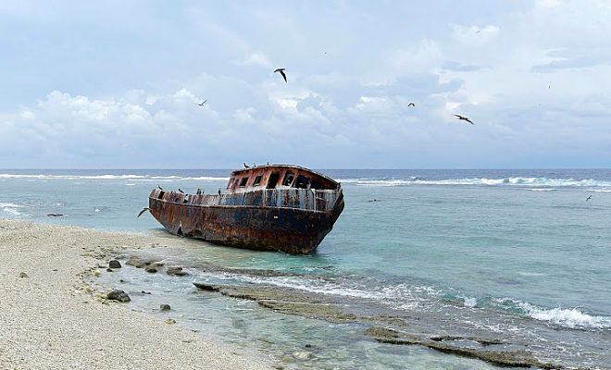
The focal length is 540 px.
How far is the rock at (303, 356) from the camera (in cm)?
852.3
